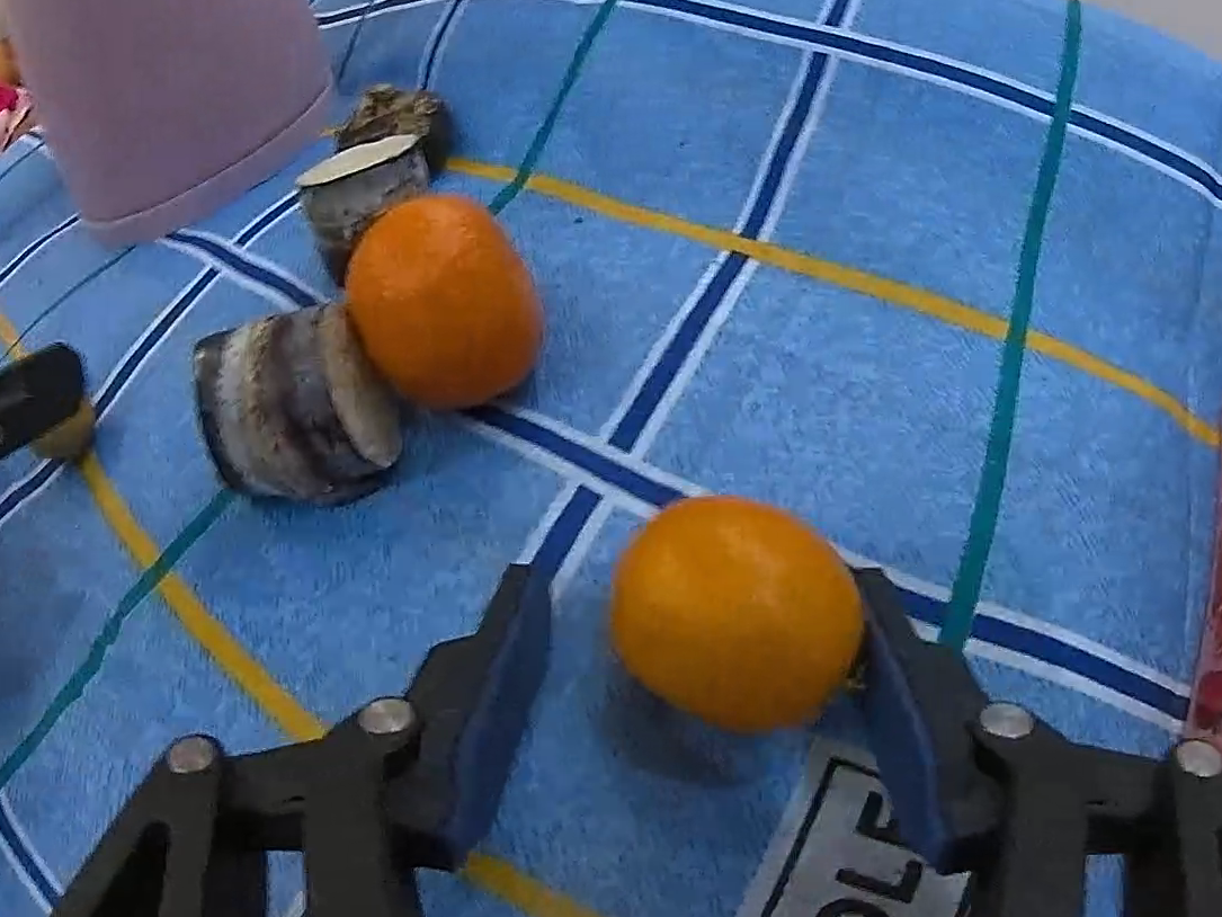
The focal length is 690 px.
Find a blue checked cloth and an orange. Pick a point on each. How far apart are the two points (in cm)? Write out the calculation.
Blue checked cloth: pixel (836, 105), depth ≈ 19.6 cm
Orange: pixel (736, 613), depth ≈ 9.2 cm
Gap across the image ≈ 12.7 cm
Depth gap = 19.6 - 9.2 = 10.4 cm
Total distance = √(gap across the image² + depth gap²) = √(12.7² + 10.4²) = 16.4 cm
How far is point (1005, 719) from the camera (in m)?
0.073
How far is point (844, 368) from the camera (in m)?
0.162
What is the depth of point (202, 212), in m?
0.213
